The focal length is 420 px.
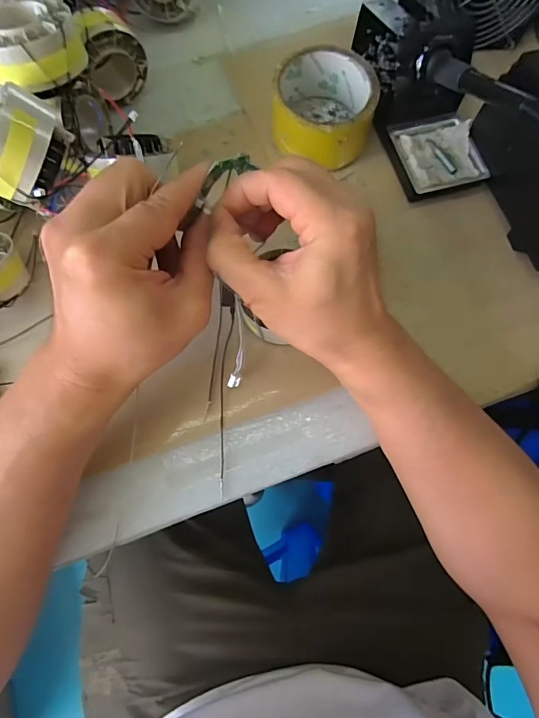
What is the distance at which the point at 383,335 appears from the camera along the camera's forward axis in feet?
0.812

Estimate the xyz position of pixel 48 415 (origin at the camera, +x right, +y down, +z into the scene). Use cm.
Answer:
(-11.5, 3.0, 22.2)

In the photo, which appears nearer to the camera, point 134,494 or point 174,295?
point 174,295

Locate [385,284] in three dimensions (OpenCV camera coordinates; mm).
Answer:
(97, -62, 350)

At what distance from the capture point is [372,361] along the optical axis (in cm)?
24.3

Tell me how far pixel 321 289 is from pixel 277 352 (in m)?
0.102

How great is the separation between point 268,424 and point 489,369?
18.3cm

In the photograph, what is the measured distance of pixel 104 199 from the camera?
0.213 meters

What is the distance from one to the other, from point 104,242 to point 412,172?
0.904 feet

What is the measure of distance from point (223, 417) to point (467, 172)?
0.945 feet

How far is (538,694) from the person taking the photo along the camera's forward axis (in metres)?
0.254

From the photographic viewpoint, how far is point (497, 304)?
0.341m

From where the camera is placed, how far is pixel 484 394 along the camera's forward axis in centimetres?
33.0

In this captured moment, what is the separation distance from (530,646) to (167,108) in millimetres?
511

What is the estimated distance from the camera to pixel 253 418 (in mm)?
313

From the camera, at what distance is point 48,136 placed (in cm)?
26.4

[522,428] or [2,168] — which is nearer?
[2,168]

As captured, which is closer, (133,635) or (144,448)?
(144,448)

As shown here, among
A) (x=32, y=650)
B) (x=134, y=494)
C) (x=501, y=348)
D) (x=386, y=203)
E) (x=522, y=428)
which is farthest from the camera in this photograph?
(x=32, y=650)

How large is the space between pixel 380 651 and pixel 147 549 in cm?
25.4

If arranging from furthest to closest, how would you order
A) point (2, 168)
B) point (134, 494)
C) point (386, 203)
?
1. point (386, 203)
2. point (134, 494)
3. point (2, 168)

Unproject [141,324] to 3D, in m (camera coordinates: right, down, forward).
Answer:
(-0.065, -0.017, 0.216)

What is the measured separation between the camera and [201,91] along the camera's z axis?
408 mm
